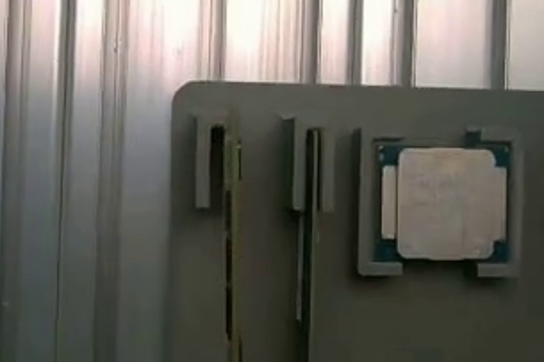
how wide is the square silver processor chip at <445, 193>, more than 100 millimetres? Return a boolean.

false

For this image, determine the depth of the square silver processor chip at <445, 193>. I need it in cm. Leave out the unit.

27.1

